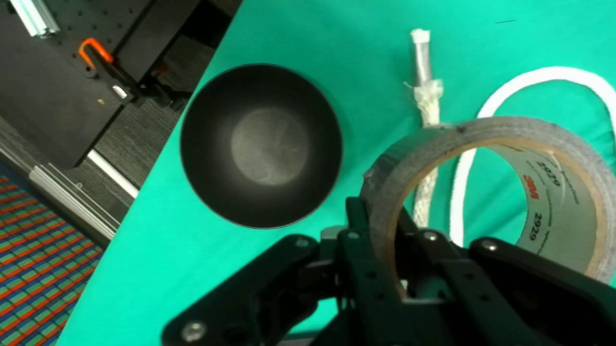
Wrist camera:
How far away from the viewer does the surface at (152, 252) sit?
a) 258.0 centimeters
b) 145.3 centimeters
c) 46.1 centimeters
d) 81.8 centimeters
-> c)
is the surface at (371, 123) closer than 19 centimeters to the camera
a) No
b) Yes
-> a)
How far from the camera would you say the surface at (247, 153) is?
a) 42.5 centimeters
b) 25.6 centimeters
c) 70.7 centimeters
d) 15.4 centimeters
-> a)
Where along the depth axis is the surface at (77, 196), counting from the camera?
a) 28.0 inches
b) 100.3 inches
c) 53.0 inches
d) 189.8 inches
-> c)
